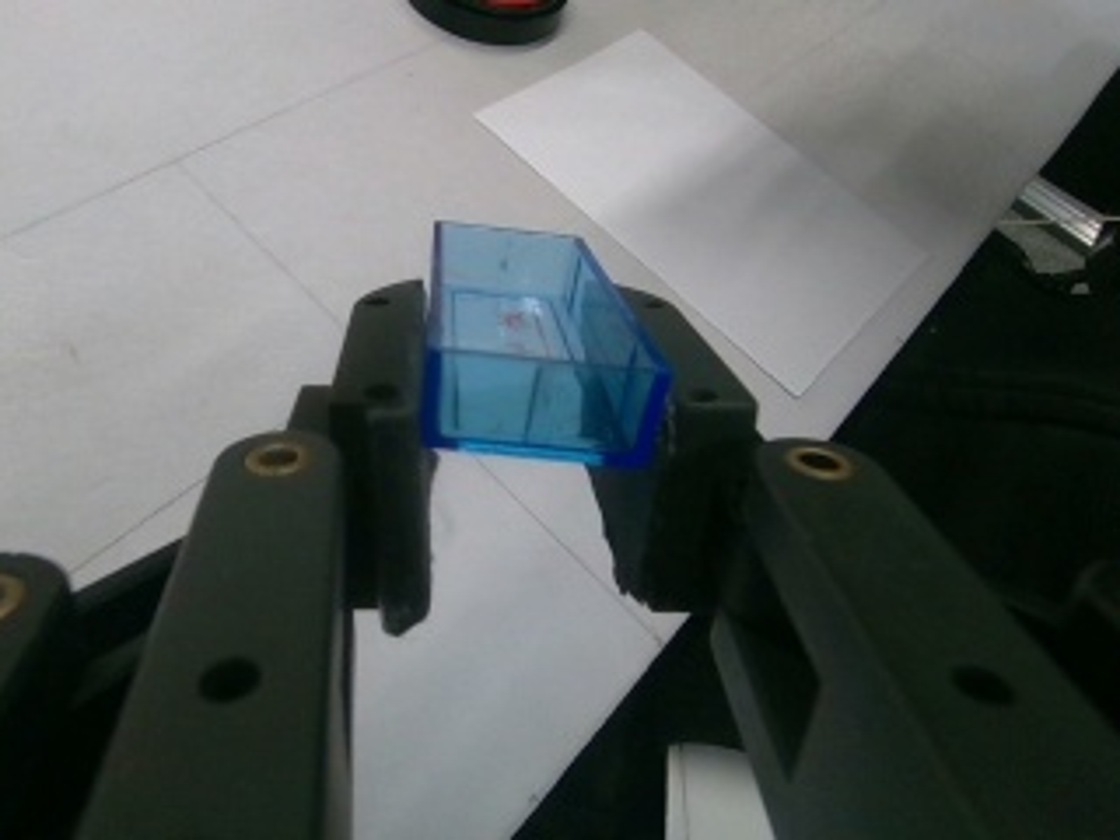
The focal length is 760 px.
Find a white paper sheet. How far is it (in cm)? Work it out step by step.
Pixel: (740, 222)
Endpoints: (569, 71), (859, 324)
Apparent size = sqrt((859 - 569)**2 + (324 - 71)**2) = 385 px
Actual size ~ 14.4 cm
Distance = focal length * actual size / apparent size = 760 * 14.4 / 385 = 28.4 cm
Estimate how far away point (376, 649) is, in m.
0.173
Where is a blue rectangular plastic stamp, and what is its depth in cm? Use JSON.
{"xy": [544, 365], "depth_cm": 9.2}
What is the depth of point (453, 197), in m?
0.249
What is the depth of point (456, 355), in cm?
9.2
